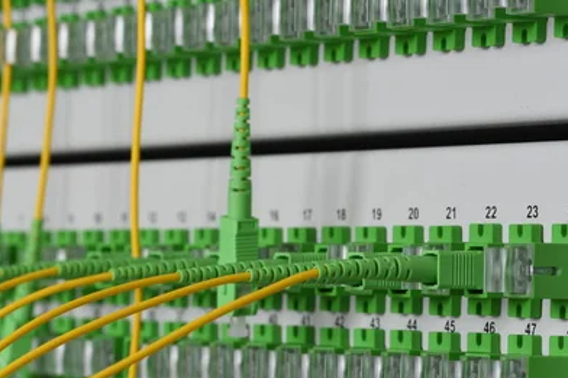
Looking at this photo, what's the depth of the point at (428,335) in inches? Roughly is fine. 21
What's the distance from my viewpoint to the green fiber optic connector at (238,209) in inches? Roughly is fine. 21
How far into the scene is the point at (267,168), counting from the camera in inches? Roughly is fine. 23
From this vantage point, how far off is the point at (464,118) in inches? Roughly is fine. 21
